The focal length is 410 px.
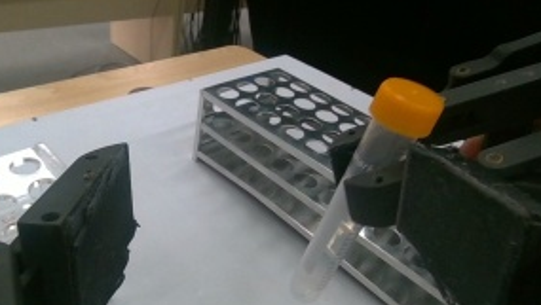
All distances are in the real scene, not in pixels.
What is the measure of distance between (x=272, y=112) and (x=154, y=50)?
5.415 feet

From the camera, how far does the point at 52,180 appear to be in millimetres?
216

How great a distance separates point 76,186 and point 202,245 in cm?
22.4

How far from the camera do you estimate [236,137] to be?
1.140ft

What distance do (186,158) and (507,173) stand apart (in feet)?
0.941

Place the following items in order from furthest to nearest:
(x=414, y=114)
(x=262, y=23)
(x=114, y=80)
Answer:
(x=262, y=23), (x=114, y=80), (x=414, y=114)

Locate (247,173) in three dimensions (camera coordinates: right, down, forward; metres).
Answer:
(-0.020, 0.018, 0.346)

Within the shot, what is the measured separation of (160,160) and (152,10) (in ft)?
4.898

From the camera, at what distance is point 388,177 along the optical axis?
14.4cm

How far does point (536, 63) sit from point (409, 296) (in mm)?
164

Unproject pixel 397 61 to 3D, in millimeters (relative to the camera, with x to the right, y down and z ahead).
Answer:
(352, -256, 1212)

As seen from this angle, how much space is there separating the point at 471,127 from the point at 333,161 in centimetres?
5.8

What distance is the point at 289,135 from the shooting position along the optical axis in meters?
0.308

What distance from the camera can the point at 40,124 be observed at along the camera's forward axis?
14.64 inches

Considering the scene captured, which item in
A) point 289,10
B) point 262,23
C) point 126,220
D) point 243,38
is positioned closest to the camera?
point 126,220

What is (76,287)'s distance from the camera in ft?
0.235

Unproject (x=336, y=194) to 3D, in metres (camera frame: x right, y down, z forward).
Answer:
(0.025, 0.016, 0.165)

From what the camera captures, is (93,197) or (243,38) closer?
(93,197)

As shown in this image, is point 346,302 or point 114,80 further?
point 114,80

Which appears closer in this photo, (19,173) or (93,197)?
(93,197)

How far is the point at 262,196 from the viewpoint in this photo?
331mm

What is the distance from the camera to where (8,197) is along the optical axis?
0.199 m

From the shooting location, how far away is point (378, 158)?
0.485 ft
